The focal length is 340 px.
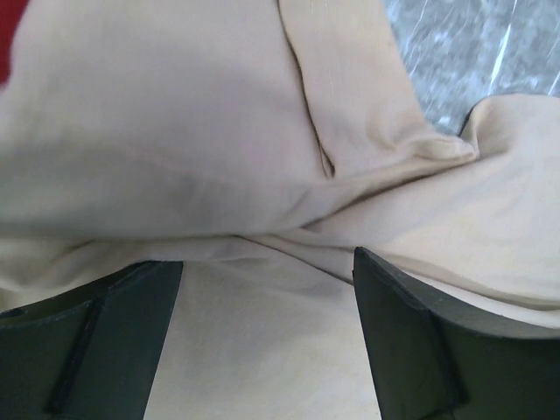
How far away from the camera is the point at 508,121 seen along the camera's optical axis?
21.4cm

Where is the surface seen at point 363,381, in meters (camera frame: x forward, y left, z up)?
(0.219, -0.055, -0.109)

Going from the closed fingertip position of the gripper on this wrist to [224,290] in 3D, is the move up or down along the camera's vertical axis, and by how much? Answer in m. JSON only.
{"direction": "down", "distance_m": 0.023}

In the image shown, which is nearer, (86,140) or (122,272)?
(122,272)

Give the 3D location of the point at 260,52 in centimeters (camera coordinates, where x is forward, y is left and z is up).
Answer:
(15.2, 0.8, 7.1)

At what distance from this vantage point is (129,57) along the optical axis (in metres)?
0.131

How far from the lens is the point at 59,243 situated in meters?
0.136

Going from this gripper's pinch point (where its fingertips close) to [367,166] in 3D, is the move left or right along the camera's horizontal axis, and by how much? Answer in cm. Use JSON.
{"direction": "right", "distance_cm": 5.2}

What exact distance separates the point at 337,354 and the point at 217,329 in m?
0.077

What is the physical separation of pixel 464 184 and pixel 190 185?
0.163 meters

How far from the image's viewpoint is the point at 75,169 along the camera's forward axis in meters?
0.129

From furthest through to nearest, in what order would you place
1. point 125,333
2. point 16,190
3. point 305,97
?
point 305,97 → point 16,190 → point 125,333

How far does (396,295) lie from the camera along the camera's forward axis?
0.093 metres

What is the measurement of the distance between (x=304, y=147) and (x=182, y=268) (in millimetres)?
81

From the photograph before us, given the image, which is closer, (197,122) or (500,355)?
(500,355)

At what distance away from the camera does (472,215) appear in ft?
0.734

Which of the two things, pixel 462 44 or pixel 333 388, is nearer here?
pixel 462 44

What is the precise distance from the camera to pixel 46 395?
0.068 m

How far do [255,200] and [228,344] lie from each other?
81mm

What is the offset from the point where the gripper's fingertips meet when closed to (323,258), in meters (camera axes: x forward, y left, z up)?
(0.035, -0.030, -0.007)

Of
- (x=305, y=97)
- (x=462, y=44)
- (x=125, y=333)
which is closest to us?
(x=125, y=333)

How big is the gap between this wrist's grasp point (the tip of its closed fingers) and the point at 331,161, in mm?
61

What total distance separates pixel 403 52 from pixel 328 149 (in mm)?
64

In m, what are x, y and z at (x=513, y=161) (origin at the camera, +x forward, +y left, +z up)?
(0.222, -0.154, 0.033)

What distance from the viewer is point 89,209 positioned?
13.2 centimetres

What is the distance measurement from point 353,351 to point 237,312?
0.080 m

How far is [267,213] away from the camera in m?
0.166
